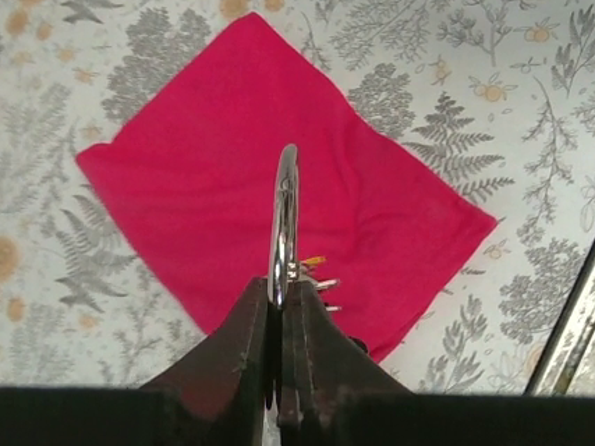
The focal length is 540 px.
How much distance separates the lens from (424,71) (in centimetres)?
44.0

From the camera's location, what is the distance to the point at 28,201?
52.2 centimetres

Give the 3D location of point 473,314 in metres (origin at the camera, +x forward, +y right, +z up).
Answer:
(0.399, 0.129, -0.067)

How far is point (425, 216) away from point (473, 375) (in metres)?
0.120

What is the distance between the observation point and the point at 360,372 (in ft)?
0.272

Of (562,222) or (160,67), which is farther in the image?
(160,67)

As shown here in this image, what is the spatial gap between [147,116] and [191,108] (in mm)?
43

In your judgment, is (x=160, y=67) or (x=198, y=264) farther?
(x=160, y=67)

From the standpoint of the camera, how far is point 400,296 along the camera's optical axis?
39.5cm

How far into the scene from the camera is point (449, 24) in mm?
441

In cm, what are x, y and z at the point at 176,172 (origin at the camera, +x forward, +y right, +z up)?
(46.4, -10.4, 4.4)

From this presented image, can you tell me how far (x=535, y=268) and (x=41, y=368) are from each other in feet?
1.408

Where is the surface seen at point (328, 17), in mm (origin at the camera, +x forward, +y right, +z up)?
(470, 27, 179)

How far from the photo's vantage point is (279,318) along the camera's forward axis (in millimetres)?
118

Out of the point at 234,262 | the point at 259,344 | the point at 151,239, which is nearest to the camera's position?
the point at 259,344

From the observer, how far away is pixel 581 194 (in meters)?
0.394

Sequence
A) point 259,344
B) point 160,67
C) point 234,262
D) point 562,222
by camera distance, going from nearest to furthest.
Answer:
point 259,344 → point 562,222 → point 234,262 → point 160,67

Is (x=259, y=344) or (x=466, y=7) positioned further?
(x=466, y=7)

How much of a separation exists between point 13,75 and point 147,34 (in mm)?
158

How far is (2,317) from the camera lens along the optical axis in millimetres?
508

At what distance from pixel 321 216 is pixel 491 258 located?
0.130 m

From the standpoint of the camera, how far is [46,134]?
20.88 inches

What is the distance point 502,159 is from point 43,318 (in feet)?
1.383
